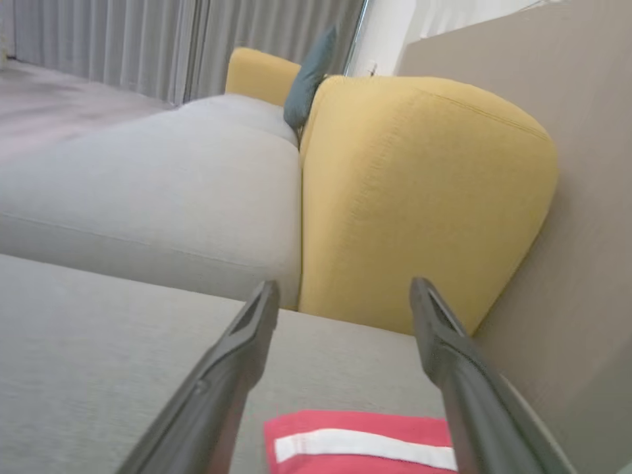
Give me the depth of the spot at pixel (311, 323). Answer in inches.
15.4 in
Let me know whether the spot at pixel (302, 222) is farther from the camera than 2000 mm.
no
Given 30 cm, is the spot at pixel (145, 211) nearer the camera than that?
no
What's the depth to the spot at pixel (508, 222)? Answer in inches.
17.4 in
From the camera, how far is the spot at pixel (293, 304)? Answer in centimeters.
58.4 cm
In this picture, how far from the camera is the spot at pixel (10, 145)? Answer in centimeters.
148.2 cm
